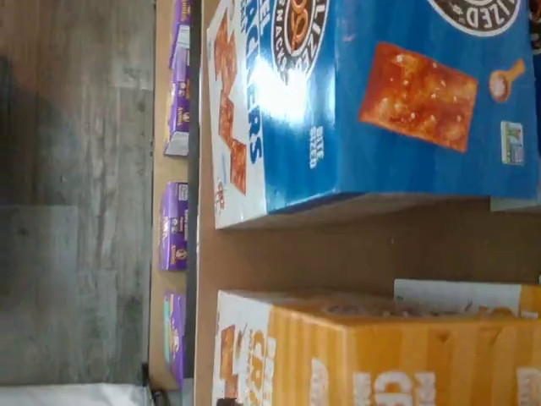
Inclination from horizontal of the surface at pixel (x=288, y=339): 89°
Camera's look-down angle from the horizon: 72°
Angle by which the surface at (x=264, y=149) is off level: 89°
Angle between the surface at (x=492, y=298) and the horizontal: 88°
